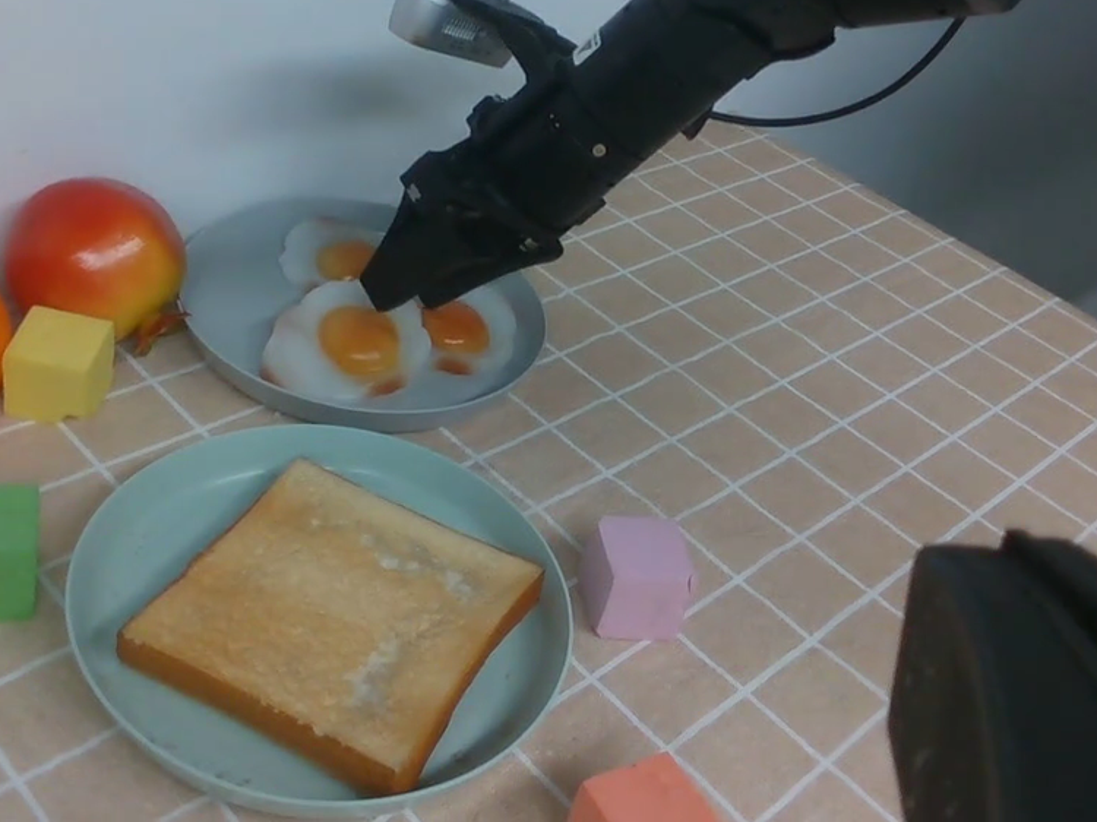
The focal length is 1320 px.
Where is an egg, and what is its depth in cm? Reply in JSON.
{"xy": [348, 351], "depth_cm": 63.2}
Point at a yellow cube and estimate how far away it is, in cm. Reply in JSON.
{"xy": [56, 363], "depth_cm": 55.6}
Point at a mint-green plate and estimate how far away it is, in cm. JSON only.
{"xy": [186, 498], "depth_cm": 55.6}
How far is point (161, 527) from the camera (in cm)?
54.4
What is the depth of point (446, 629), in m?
0.495
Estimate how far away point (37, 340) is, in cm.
56.4
